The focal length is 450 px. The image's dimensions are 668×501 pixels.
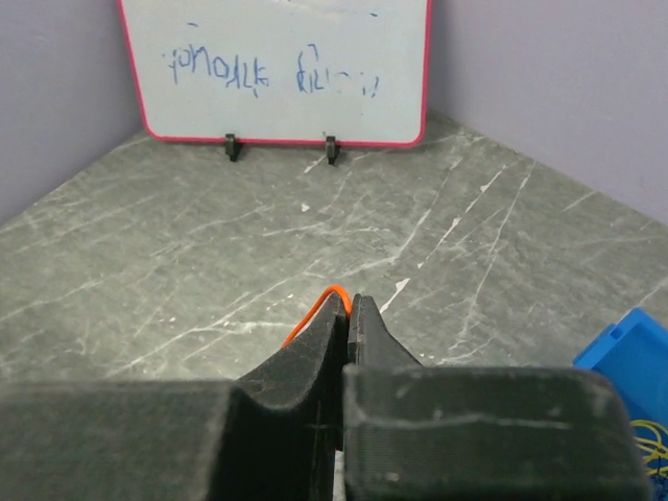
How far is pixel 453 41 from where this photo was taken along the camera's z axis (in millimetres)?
611

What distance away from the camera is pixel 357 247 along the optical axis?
1.943 feet

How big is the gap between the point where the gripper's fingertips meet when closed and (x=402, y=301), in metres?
0.405

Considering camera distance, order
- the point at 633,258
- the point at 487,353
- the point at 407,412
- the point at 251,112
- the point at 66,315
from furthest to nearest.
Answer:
the point at 251,112 > the point at 66,315 > the point at 633,258 > the point at 487,353 > the point at 407,412

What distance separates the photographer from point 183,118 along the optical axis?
2.262 ft

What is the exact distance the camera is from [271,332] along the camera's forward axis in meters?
0.542

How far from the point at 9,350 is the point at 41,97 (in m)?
0.337

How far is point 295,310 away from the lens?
1.814ft

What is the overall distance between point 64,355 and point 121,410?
0.611 metres

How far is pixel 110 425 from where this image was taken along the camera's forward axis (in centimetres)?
3.4

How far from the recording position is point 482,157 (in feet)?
2.149

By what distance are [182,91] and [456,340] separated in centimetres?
51.5

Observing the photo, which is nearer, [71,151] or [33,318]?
[33,318]

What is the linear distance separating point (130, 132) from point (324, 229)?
15.16 inches

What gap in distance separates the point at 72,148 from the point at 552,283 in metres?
0.714

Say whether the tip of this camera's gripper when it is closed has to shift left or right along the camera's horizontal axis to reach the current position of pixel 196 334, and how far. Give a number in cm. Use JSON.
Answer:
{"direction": "left", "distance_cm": 16.8}

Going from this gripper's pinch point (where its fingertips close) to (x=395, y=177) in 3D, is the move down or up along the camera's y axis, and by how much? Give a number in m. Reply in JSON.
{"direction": "up", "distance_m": 0.123}

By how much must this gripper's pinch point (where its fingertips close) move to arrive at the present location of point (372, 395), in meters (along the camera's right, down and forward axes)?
(-0.004, -0.007, -0.116)

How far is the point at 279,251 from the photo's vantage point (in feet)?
1.976

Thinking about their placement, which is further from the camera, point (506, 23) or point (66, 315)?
point (66, 315)

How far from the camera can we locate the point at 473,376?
0.034 m

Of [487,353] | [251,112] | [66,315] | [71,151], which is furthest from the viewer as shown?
[71,151]

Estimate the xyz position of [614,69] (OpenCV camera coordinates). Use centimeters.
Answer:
(31.8, -20.6, 48.5)

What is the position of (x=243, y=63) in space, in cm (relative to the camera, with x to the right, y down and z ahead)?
(-12.3, -25.9, 63.6)

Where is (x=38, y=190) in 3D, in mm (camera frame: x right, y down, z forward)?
(-434, -89, 700)

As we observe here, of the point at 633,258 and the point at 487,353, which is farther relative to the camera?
the point at 633,258

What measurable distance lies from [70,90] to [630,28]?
2.357 feet
